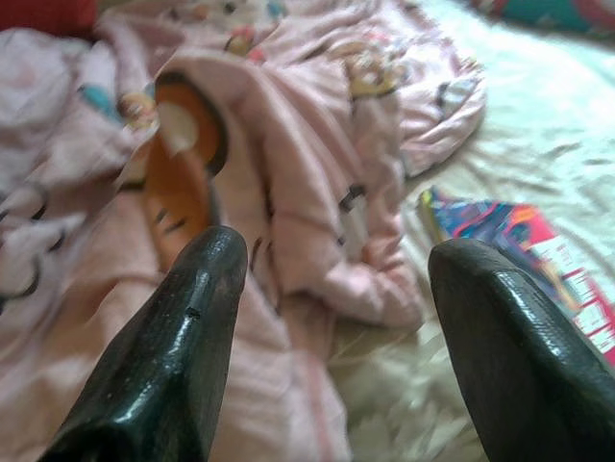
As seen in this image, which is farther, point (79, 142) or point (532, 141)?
point (532, 141)

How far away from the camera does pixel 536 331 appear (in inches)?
2.36

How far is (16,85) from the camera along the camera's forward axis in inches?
12.22

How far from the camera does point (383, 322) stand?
0.296 meters

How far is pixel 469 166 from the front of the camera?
0.487 metres

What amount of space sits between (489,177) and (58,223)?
1.489ft

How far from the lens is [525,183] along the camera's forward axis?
0.480 metres

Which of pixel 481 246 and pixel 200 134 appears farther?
pixel 200 134

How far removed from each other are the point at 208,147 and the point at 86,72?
0.205m

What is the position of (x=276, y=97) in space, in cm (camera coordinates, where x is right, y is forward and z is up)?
(-2.3, 26.3, 9.0)

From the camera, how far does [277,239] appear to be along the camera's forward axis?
0.840 feet

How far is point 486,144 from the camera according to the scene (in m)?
0.533

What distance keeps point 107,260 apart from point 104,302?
0.090 ft

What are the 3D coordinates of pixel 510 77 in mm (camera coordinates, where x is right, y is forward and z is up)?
(384, 730, 290)

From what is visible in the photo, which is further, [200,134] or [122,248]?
[200,134]

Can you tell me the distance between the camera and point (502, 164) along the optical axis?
503 mm

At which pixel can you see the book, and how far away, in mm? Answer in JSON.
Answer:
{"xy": [520, 241], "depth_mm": 389}

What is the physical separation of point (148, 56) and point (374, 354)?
0.475 meters
